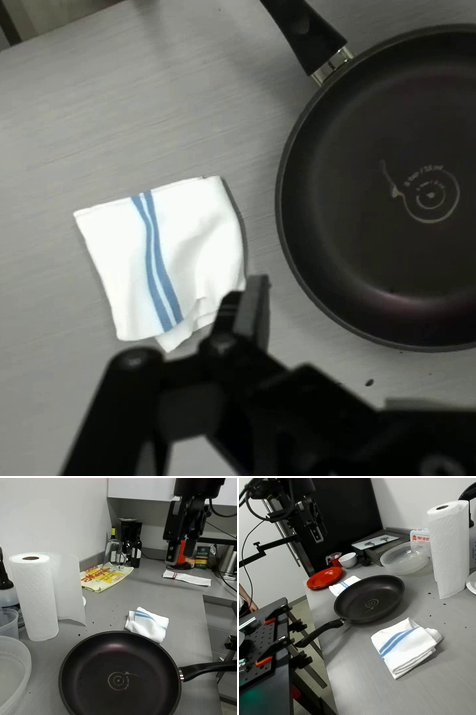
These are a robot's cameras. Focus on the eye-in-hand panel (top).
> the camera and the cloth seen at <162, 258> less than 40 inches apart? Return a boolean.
true
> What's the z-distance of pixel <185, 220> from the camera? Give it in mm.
484 millimeters
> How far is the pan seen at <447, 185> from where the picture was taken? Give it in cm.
44.9 centimeters
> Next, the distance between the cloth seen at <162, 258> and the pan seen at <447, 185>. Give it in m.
0.288 meters
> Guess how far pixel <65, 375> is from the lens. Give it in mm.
630 millimeters
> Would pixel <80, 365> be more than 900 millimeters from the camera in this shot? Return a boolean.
false
